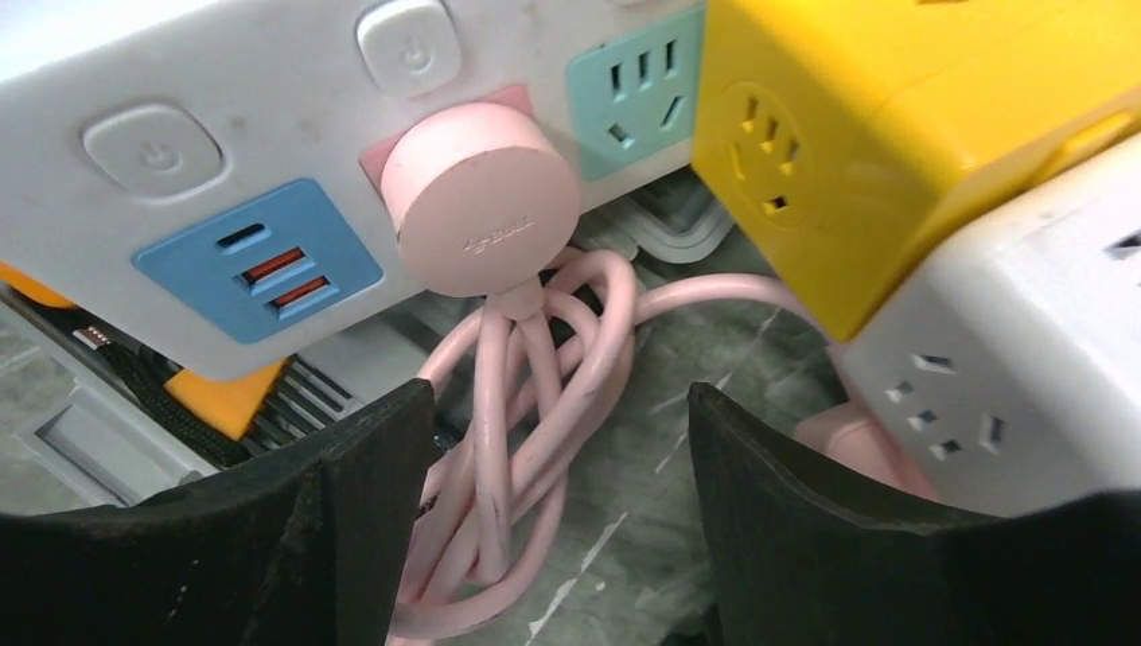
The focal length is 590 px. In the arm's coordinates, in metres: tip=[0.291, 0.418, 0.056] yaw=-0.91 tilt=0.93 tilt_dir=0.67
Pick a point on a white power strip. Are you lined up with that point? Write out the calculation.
White power strip: pixel (992, 362)
Where the gripper would land, going straight down: (558, 393)
Offset right in the image ≈ 0.065 m
Offset up in the image ≈ 0.009 m
Image right, in the arm's axes = (cos(yaw), sin(yaw)) = (cos(-0.91), sin(-0.91)) = (0.614, -0.790)
Image up, in the arm's axes = (-sin(yaw), cos(yaw)) = (0.790, 0.614)
Move = offset right * image right + offset up * image up = 0.065 * (0.614, -0.790) + 0.009 * (0.790, 0.614) = (0.047, -0.046) m
Target = tip + move = (0.291, 0.418) + (0.047, -0.046) = (0.338, 0.372) m
Length of the move = sqrt(0.047^2 + (-0.046)^2) = 0.066 m
Lined up (within 0.02 m)? 0.066 >= 0.02, so no
